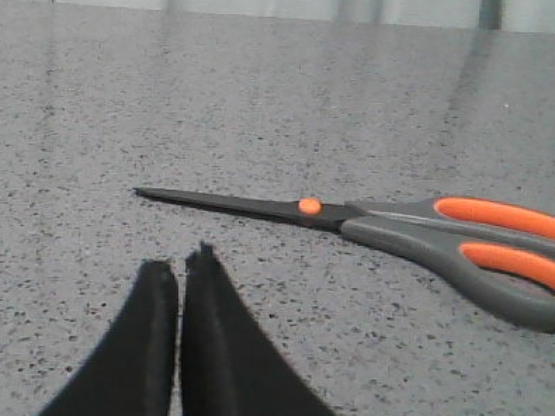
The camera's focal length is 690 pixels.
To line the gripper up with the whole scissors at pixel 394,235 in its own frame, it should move 9.2cm right and 8.0cm down.
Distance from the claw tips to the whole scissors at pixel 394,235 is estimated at 20.2cm.
